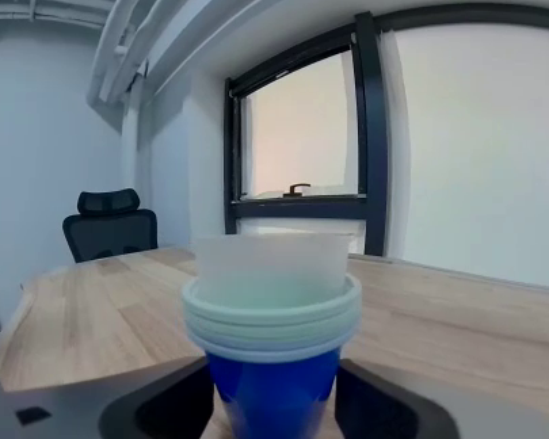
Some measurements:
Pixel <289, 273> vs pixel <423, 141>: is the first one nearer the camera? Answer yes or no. Yes
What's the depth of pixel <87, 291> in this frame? 287 mm
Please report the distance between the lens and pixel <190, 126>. 1131 mm
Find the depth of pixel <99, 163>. 1545 mm
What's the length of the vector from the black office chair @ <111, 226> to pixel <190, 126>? 721 mm
